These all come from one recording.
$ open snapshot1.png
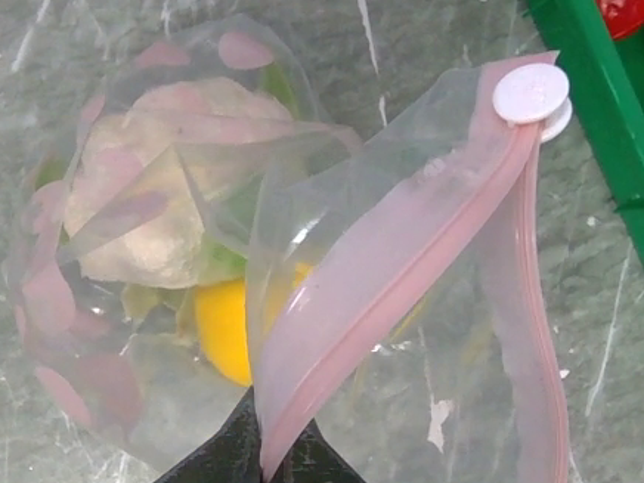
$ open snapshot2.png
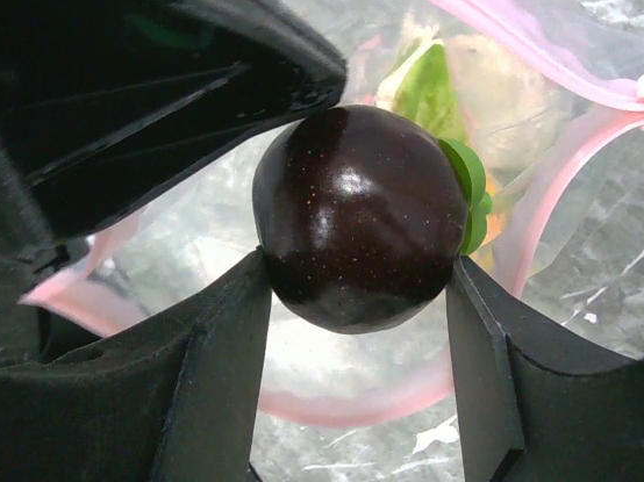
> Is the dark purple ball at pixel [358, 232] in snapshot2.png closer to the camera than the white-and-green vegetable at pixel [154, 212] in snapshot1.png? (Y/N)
Y
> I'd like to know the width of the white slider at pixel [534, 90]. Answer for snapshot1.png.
1.6cm
